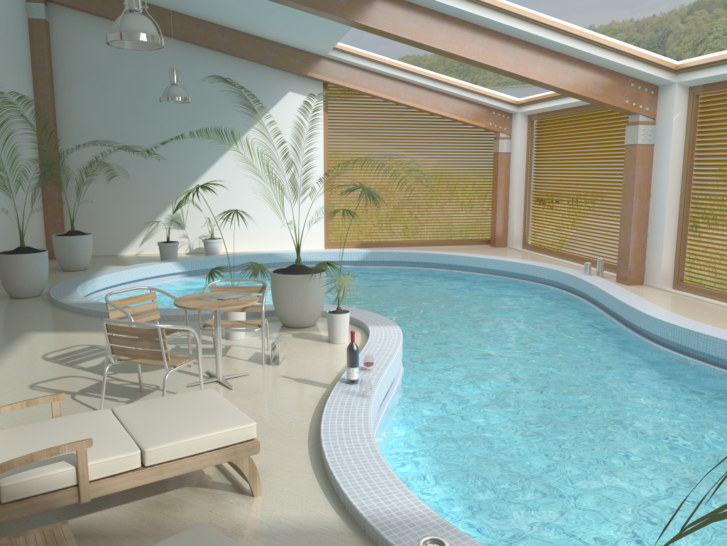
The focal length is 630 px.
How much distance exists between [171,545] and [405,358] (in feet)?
15.7

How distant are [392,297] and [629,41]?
12.1m

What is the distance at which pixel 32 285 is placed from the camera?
29.1 ft

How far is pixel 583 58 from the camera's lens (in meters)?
9.11

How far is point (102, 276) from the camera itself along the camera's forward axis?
33.8 feet

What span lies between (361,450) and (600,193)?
375 inches

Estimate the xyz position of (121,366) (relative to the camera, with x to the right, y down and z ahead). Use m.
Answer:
(-2.25, 0.87, 5.86)

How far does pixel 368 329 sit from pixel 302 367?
1.34 metres

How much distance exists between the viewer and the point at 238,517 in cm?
332

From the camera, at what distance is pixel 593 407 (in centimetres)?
557

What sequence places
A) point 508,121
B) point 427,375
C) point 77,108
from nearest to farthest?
point 427,375, point 77,108, point 508,121

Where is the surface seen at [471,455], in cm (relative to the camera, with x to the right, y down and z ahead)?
(80, 134, 463)

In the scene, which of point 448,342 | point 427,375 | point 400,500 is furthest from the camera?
point 448,342

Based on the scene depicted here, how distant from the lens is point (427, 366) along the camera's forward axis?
670 cm

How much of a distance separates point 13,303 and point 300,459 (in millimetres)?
6348

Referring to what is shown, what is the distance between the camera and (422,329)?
27.1ft

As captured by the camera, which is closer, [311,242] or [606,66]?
[606,66]

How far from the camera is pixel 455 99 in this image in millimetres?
13995

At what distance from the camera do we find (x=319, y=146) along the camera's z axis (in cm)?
1382

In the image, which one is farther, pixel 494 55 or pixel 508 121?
pixel 508 121

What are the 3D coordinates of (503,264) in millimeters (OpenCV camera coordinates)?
(2704, -158, 12203)

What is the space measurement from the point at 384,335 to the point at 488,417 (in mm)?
1652

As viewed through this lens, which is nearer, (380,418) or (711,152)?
(380,418)
